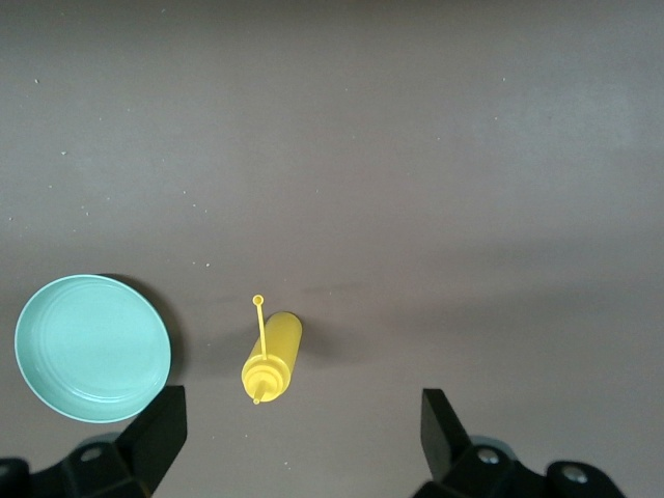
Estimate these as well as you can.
Prompt: Need depth of the yellow squeeze bottle from the camera.
Response: 381 mm

Prompt: What side-to-side motion aligns the claw with the yellow squeeze bottle?
Response: left 47 mm

